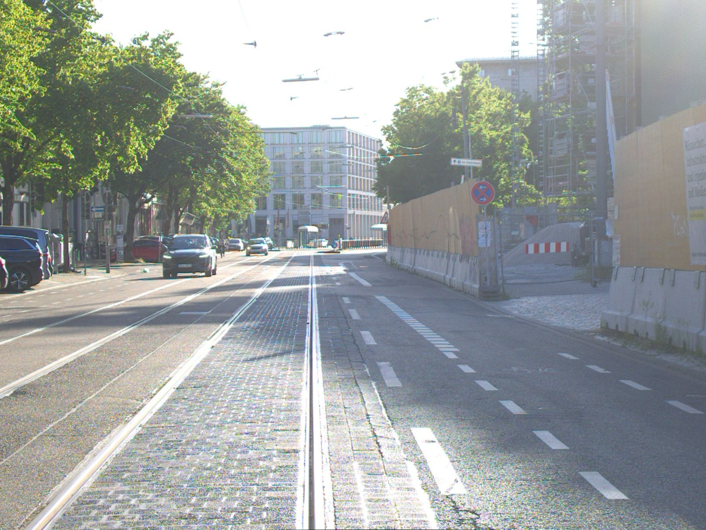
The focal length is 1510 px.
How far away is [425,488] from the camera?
8.92 metres

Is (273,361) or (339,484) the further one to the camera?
(273,361)

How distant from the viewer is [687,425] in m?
11.6

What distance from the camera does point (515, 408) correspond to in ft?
41.6

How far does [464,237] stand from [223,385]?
109ft

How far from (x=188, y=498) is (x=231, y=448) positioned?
6.43ft

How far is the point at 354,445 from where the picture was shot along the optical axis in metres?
10.6

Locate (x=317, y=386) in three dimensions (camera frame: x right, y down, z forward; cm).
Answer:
(-35, 118, 1487)

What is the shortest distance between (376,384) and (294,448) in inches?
170

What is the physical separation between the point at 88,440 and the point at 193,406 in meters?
2.31

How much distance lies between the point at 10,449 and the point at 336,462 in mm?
2450

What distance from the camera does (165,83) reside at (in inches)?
1922

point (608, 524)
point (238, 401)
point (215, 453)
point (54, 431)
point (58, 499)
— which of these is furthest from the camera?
point (238, 401)

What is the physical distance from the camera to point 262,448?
10523 mm

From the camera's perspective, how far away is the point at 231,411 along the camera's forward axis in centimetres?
1256

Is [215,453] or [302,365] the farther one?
[302,365]

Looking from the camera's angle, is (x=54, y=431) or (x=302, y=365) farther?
(x=302, y=365)

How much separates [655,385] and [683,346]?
5227mm

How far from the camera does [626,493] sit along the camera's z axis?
8.67m

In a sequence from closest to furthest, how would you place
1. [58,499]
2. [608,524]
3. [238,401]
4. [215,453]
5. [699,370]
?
[608,524]
[58,499]
[215,453]
[238,401]
[699,370]

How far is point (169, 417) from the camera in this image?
12.5 metres

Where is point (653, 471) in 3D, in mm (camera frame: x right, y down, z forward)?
(1891, 1289, 9505)

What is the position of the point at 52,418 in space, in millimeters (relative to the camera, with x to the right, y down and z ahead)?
(-2439, 1233, 12315)
